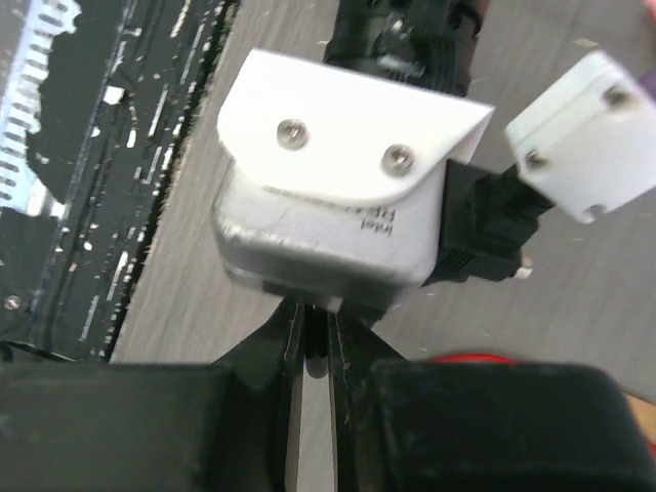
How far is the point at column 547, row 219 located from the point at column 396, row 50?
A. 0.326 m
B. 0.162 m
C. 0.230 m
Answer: C.
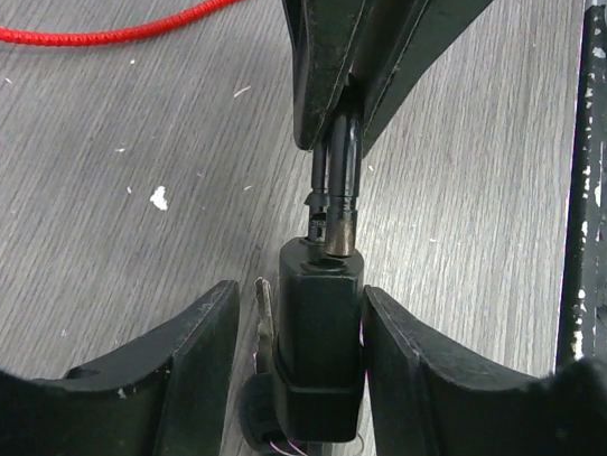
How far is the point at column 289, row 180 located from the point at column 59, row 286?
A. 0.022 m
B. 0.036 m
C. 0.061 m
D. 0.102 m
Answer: D.
